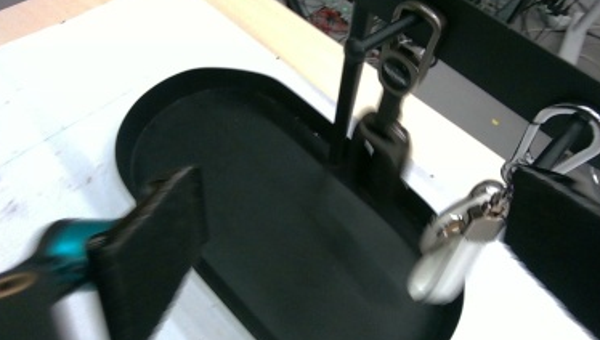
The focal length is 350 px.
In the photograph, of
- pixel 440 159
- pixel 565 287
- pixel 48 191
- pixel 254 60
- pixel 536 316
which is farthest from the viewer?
pixel 254 60

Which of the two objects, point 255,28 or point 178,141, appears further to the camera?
point 255,28

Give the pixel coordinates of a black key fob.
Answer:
(382, 146)

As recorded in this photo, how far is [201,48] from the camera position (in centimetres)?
36.7

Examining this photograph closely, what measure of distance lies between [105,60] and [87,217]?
170 millimetres

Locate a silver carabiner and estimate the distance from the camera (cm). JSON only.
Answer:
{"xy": [568, 137], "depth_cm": 10.5}

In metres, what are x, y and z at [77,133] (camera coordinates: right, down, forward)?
(-0.192, -0.031, 0.309)

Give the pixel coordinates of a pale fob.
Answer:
(448, 254)

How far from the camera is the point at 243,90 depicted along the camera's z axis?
1.081 feet

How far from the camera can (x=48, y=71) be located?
343 mm

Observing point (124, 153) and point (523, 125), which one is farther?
point (523, 125)

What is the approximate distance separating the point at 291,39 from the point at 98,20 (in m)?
0.21

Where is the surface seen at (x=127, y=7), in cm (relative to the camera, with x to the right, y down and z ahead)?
(-19.2, -18.2, 39.5)

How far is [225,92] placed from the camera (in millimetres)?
331

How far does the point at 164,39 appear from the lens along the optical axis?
1.219 feet

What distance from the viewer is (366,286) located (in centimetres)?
25.3

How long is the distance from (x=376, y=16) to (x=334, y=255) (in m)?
0.17

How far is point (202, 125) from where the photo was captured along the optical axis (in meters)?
0.32

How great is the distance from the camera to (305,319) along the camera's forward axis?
240mm

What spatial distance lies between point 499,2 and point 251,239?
1503mm
